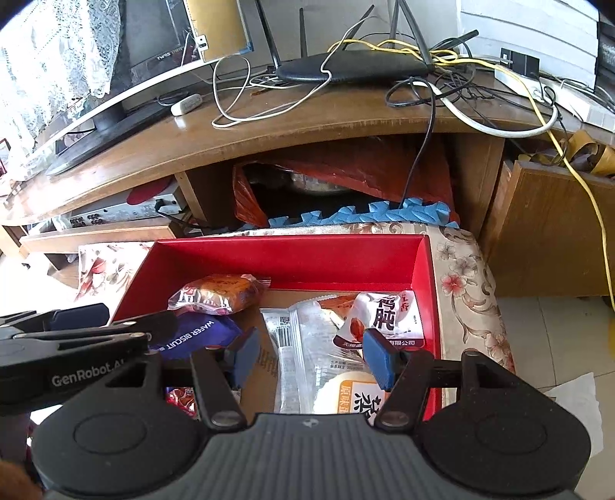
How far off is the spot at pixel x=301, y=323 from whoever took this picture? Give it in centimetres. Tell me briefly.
Approximately 24.2 cm.
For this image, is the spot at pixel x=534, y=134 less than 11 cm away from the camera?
No
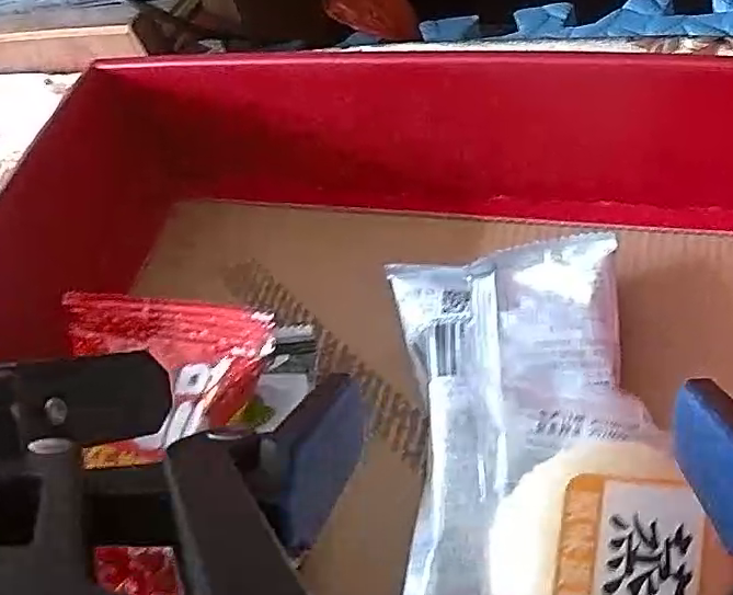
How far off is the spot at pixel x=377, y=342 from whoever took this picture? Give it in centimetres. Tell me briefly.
Approximately 27.3 cm.
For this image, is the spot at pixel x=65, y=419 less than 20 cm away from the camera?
Yes
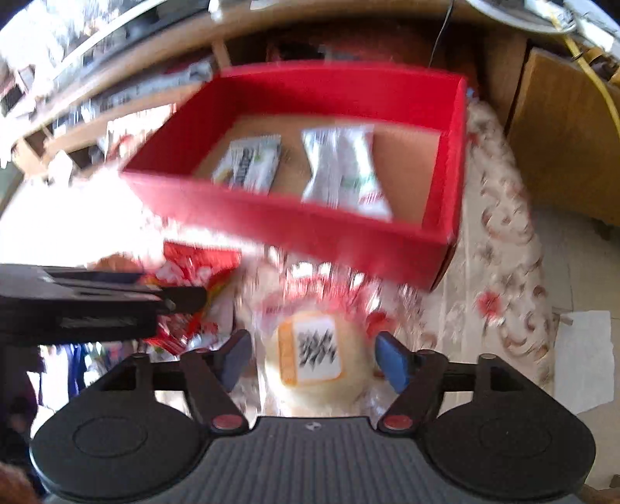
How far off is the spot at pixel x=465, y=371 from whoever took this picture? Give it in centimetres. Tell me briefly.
Approximately 7.9 cm.
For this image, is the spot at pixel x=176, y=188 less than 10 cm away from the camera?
No
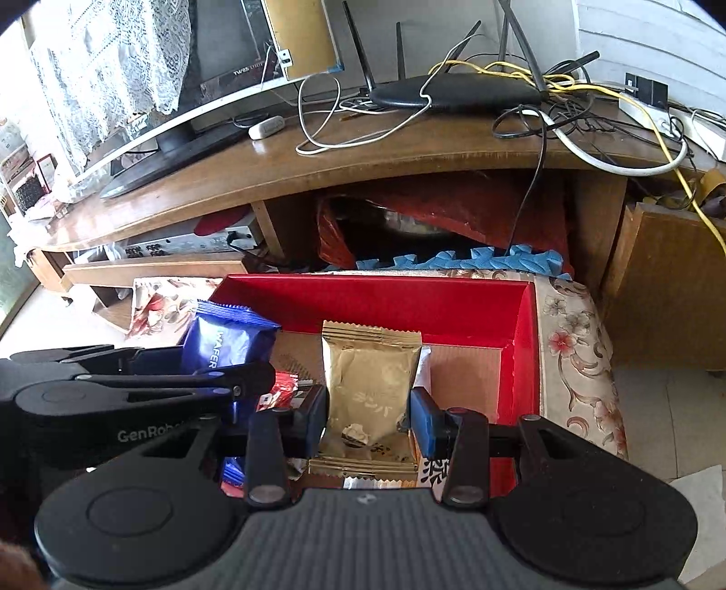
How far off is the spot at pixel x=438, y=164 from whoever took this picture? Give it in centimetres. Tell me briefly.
Approximately 27.8 cm.
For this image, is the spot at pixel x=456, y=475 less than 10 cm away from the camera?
Yes
